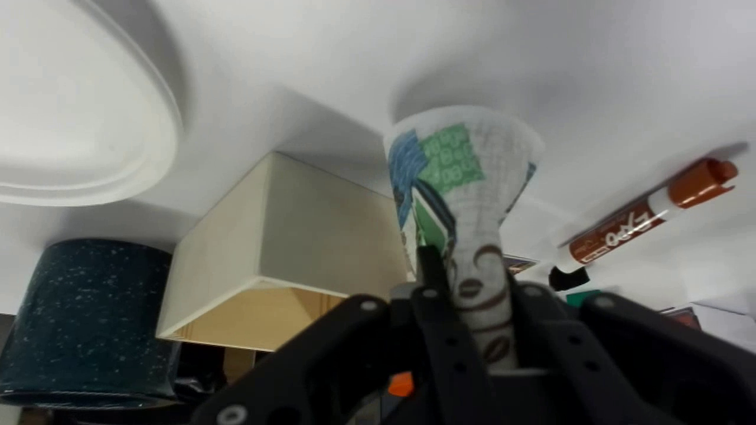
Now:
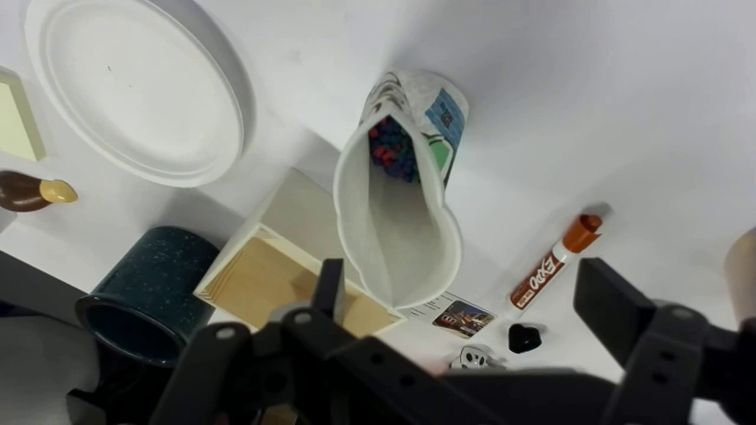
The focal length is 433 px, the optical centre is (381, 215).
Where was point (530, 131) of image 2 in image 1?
[685, 63]
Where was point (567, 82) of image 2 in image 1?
out of view
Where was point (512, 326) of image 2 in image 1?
[555, 269]
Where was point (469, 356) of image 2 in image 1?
hidden
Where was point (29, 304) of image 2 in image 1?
out of view
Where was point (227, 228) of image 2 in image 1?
[174, 229]
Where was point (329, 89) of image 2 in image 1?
[341, 25]
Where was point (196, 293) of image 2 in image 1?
[161, 335]
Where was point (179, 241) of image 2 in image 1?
[105, 262]
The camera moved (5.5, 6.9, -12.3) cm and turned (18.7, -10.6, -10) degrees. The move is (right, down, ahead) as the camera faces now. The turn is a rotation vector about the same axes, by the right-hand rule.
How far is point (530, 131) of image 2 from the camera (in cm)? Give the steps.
In image 1: (685, 63)
Lens distortion: small
With the camera's turn undone = (685, 63) rotated by (-18.7, 10.6, 10) degrees = (819, 266)
Shift in x = 819 − 530 = 289 px
Pixels from centre = 819 − 381 = 438 px
Depth = (focal length × move right − pixels from centre × move ahead) / shift = (433 × 5.5 − 438 × (-12.3)) / 289 = (2381.5 − (-5387.4)) / 289 = 7768.9 / 289 = 26.9 cm
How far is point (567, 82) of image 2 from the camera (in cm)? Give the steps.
In image 1: out of view, so can't triangulate
Depth ≈ 24.4 cm
